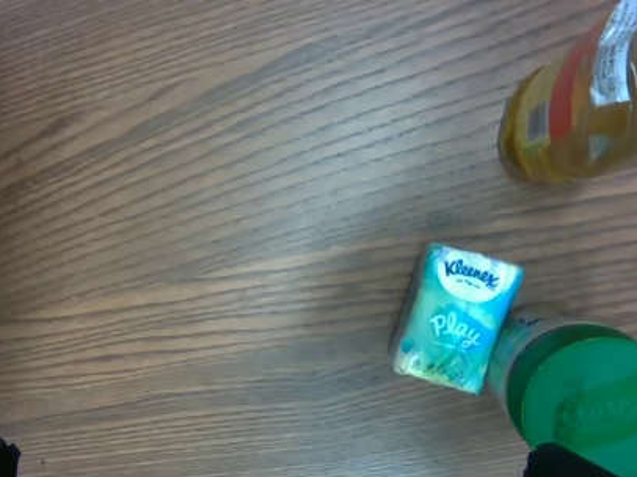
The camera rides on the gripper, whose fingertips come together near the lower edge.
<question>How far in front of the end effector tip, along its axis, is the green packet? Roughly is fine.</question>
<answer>about 17 centimeters</answer>
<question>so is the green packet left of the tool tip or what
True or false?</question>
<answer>false</answer>
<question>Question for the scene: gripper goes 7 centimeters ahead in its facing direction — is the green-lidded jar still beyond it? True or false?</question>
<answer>true</answer>
